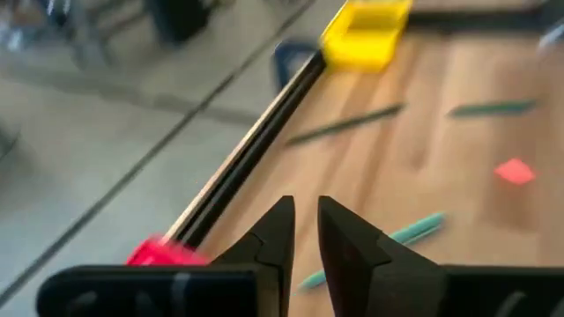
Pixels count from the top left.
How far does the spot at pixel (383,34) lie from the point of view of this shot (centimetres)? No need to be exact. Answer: 52
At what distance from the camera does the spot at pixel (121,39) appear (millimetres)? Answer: 3350
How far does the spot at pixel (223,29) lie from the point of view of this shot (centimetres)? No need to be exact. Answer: 311
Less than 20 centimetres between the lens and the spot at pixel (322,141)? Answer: no
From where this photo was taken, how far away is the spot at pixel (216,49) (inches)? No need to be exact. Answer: 109
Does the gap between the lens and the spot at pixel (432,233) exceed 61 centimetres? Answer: no
